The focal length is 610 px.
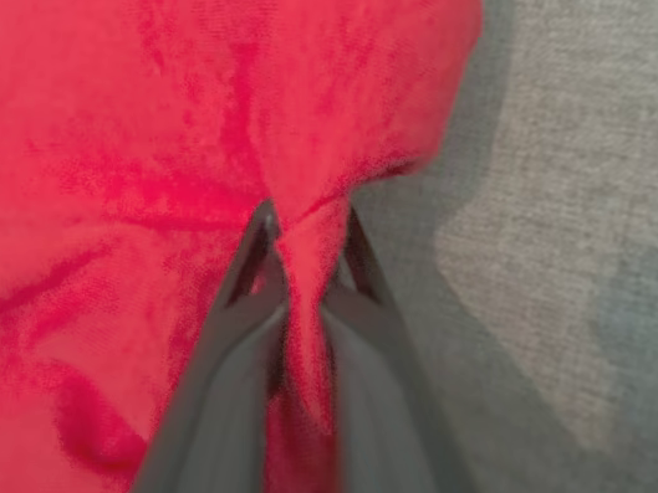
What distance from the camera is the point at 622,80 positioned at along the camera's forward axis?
0.101m

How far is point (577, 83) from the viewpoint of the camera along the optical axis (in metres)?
0.104

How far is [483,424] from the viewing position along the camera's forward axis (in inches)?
4.35

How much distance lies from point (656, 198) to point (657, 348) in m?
0.023

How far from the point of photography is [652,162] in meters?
0.099

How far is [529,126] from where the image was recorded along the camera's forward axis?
10.7 centimetres

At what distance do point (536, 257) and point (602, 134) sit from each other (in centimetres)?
2.3

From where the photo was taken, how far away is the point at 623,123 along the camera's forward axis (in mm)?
101

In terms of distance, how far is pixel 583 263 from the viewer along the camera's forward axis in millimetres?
104

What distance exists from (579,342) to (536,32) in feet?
0.173

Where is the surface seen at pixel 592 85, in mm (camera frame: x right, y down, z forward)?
(44, -27, 103)

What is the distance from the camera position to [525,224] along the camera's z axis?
10.7 centimetres

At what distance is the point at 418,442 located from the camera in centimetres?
6.4

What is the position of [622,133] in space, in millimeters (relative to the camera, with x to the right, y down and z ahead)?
(48, -19, 101)

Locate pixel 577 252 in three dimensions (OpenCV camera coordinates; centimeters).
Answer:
(4.0, 0.1, 10.4)
